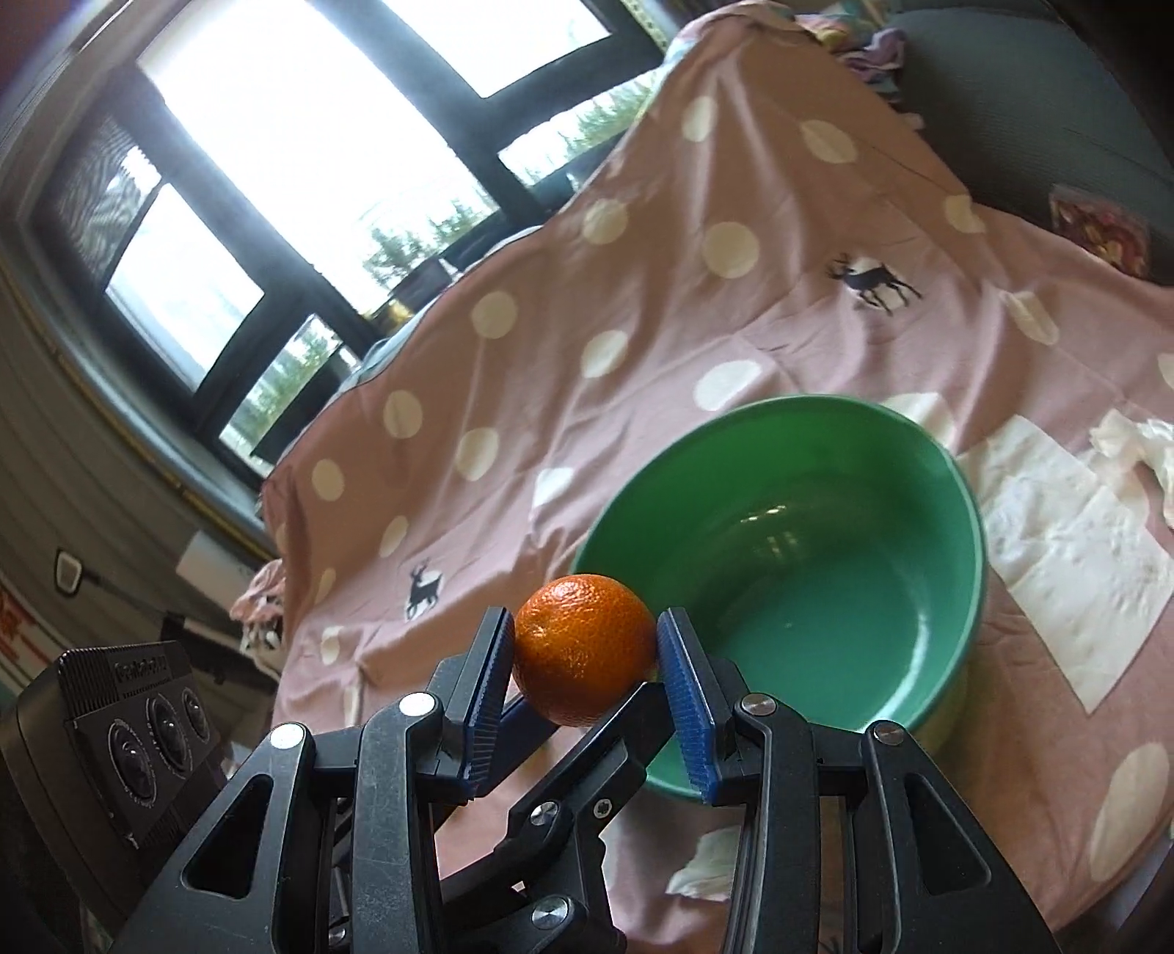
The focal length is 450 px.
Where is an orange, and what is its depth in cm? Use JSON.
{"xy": [584, 650], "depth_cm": 11.3}
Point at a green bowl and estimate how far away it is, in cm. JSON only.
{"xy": [793, 402], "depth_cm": 22.7}
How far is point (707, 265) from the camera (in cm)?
46.1
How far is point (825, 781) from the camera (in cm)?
6.4
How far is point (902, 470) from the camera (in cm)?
19.0
